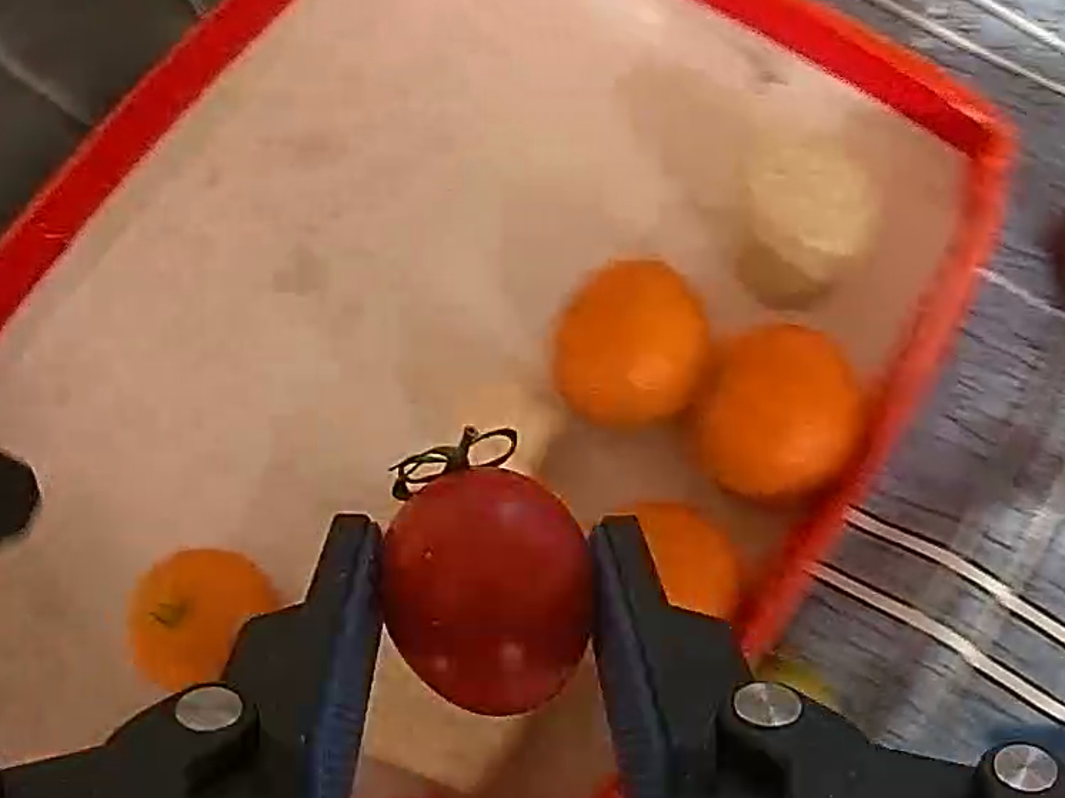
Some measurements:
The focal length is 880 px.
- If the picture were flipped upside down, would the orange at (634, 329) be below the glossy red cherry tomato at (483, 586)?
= yes
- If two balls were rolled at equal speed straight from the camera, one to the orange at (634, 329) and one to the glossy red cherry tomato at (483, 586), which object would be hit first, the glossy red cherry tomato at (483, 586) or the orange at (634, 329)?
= the glossy red cherry tomato
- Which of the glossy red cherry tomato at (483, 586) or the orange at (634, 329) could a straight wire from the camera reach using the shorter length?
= the glossy red cherry tomato
